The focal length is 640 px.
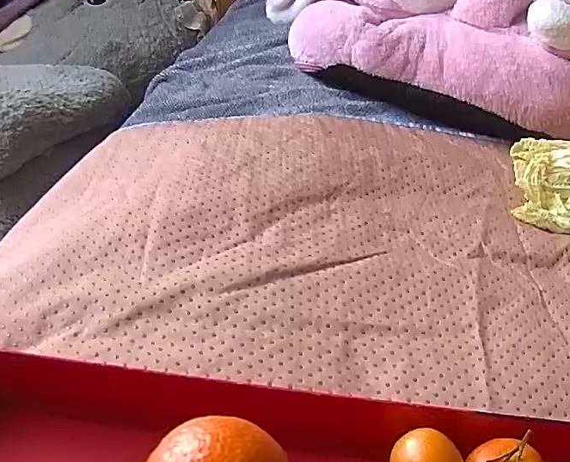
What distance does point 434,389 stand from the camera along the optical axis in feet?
1.016

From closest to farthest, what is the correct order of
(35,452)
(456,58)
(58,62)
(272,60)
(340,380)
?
1. (35,452)
2. (340,380)
3. (456,58)
4. (272,60)
5. (58,62)

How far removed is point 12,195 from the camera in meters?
0.732

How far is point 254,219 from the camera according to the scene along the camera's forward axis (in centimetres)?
41.0

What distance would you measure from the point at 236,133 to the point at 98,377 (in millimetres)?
302

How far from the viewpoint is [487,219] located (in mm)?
459

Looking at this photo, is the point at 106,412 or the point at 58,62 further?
the point at 58,62

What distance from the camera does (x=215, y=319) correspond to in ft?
1.082

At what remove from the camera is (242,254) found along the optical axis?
37.5 cm

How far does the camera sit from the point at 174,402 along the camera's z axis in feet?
0.834

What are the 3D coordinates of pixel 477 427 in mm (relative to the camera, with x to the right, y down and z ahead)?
(84, 81, 257)

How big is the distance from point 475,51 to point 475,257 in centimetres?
23.5

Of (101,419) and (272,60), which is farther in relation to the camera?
(272,60)

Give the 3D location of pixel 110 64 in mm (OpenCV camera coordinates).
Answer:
(-304, -306, 1095)

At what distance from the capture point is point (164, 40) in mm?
1161

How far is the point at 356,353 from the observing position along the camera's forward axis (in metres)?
0.328

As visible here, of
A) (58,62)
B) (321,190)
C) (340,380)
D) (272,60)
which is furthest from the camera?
(58,62)

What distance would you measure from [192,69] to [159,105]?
0.115 meters

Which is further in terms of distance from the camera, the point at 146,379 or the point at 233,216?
the point at 233,216

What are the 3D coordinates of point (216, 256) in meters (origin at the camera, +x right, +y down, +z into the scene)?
(-0.040, 0.015, 0.375)

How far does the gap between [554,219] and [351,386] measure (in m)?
0.253

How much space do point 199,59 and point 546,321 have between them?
0.517m
